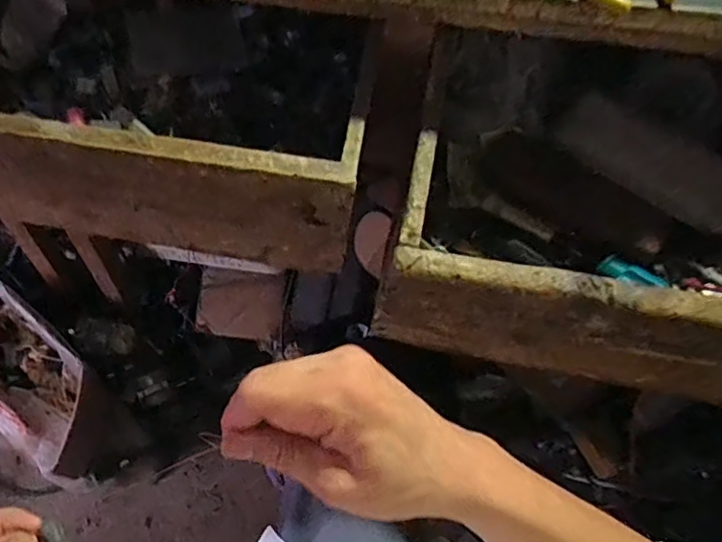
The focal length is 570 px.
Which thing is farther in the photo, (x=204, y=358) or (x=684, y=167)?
(x=204, y=358)

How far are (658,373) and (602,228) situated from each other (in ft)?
0.41

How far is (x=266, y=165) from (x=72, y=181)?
0.17m

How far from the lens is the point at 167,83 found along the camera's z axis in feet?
1.64

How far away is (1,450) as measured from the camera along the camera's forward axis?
95.1cm

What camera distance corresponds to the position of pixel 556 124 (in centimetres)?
55.6

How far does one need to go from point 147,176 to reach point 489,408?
0.87m

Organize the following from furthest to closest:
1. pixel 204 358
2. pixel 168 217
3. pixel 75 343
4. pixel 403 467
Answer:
pixel 204 358 > pixel 75 343 > pixel 168 217 > pixel 403 467

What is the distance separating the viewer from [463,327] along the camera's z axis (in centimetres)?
46.8

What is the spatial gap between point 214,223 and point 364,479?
28.0cm

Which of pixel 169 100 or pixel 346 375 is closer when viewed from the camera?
pixel 346 375

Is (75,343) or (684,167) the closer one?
(684,167)

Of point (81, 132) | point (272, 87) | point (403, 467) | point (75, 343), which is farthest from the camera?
point (75, 343)

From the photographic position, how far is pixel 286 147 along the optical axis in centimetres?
49.8

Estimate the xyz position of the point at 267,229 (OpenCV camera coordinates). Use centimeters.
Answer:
(-8.2, -3.3, 47.9)

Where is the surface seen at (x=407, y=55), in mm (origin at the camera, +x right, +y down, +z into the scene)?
(31, -176, 519)

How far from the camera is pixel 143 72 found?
497 mm

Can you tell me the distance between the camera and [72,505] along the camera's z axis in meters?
0.93

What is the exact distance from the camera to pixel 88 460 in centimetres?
89.2

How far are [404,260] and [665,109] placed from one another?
279 mm

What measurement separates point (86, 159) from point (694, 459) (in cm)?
87.5

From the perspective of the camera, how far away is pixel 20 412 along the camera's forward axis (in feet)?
2.79

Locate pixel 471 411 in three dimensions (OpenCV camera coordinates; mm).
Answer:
(200, 274, 1141)
